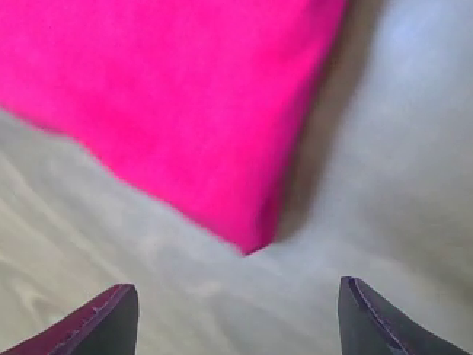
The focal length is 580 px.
The red cloth @ <147, 9> closer than 30 centimetres to the fingertips? True or false?
=> True.
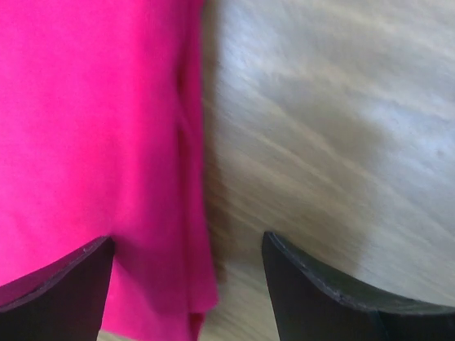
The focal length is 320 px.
The red cloth @ <68, 121> closer than 3 centimetres to the fingertips? True or false?
=> False.
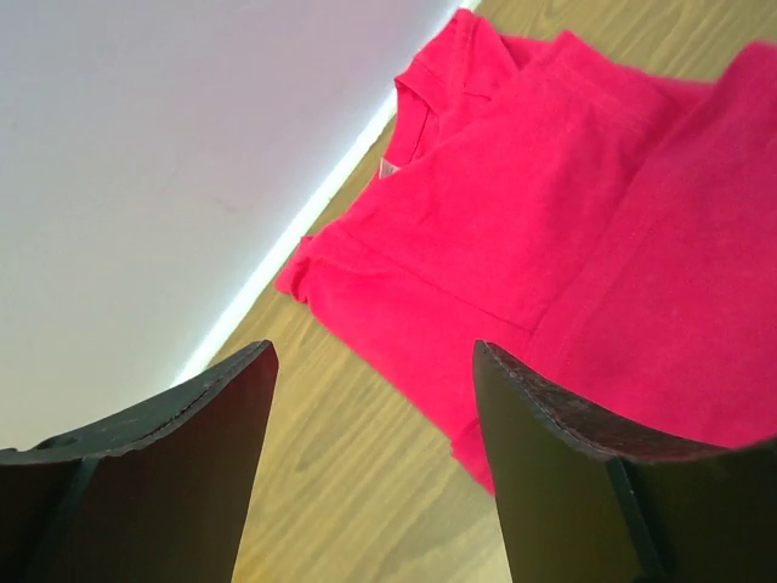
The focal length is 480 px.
The red cloth @ <576, 211> closer than 8 centimetres to the fingertips? True or false?
=> False.
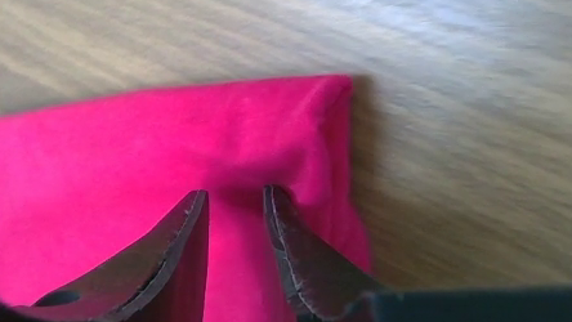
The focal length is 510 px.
The red cloth @ <10, 205> closer than 30 centimetres to the fingertips? True or false?
=> True.
